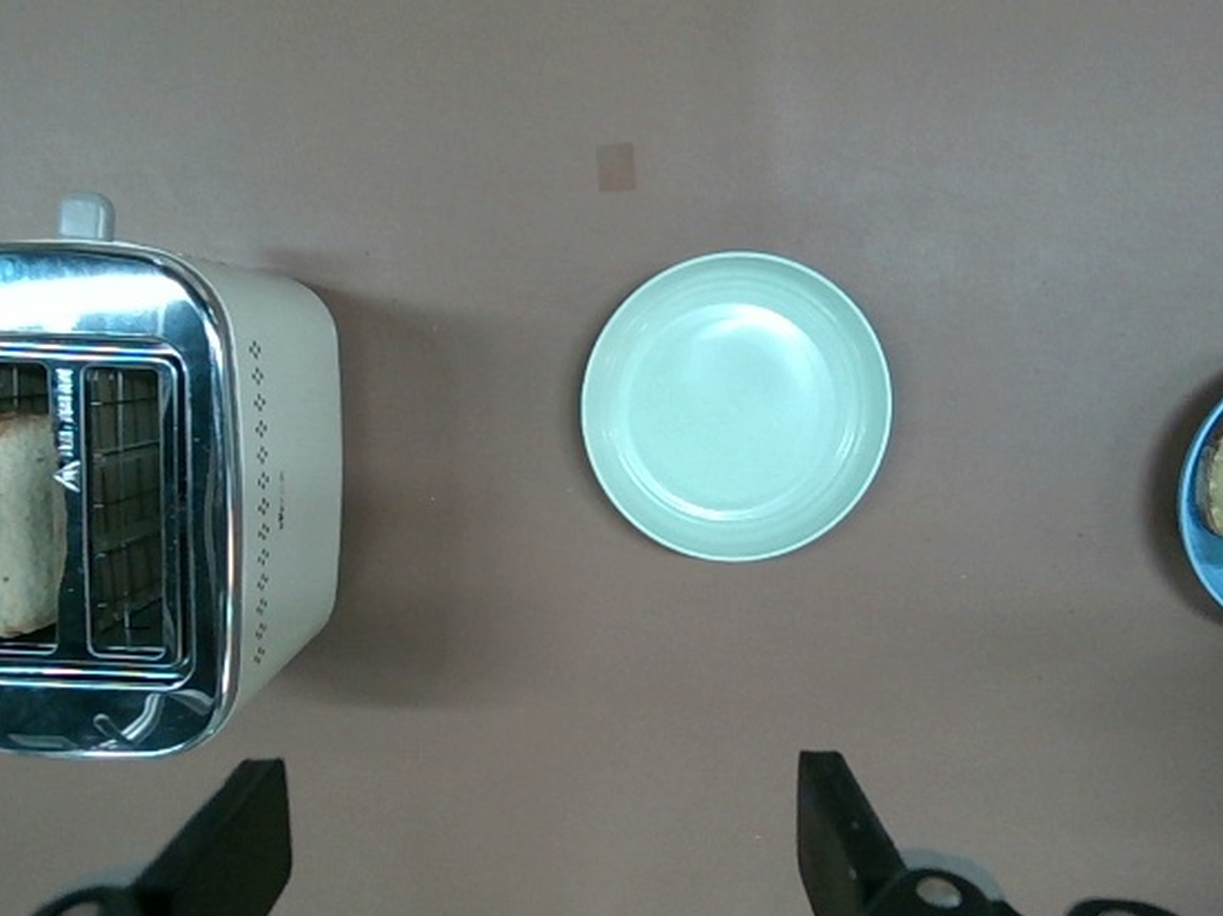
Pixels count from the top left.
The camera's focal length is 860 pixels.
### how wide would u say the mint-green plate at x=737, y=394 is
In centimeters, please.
Around 20 centimeters, I'd say.

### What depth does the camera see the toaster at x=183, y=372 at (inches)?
The depth is 16 inches.

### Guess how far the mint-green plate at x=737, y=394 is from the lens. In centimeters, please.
Depth: 57 centimeters.

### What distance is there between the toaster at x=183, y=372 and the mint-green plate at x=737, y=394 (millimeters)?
Roughly 330 millimeters.

